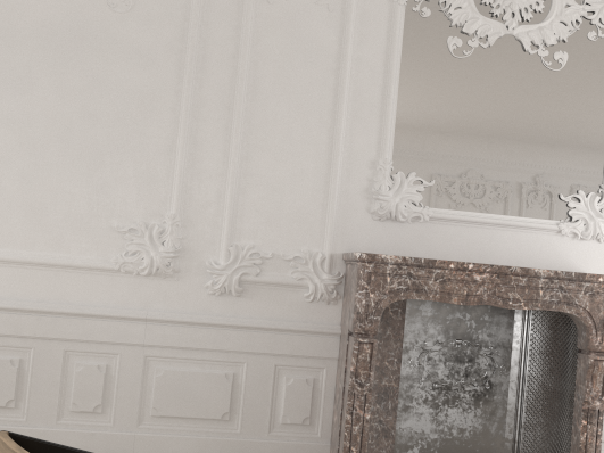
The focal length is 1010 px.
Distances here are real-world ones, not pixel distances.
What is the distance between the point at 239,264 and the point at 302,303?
16.8 inches

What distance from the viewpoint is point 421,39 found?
601 cm

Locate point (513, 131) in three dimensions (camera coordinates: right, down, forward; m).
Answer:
(1.29, -0.58, 6.04)

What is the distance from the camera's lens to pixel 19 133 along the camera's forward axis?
5745 millimetres

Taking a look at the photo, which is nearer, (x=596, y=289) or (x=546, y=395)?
(x=596, y=289)

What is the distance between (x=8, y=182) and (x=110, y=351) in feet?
3.57

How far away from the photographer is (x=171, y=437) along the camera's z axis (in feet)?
18.8

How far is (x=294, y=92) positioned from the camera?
591cm

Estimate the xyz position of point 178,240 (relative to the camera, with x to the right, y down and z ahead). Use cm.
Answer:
(-70, 8, 578)

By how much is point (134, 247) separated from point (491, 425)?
93.8 inches

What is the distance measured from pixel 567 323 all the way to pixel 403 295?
3.70 feet

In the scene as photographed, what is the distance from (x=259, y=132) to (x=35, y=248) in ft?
4.60

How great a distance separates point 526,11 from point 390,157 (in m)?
1.25

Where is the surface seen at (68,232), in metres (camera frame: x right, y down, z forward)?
(-1.29, 0.03, 5.75)

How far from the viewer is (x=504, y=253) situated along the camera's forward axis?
6.01 metres

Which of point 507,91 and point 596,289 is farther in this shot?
point 507,91

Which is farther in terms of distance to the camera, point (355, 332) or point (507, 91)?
point (507, 91)

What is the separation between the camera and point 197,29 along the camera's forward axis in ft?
19.2

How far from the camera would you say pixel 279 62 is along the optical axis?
233 inches

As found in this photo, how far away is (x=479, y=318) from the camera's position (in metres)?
6.09

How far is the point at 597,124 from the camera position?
240 inches
